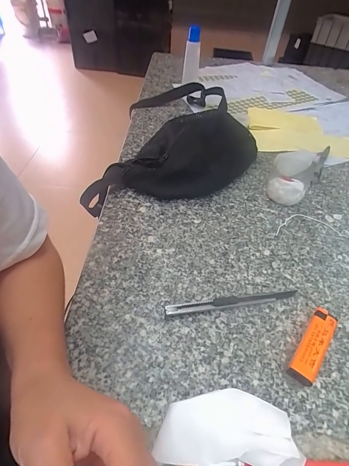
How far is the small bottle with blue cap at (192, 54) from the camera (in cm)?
68.8
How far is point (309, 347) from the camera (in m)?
0.276
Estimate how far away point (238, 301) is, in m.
0.311
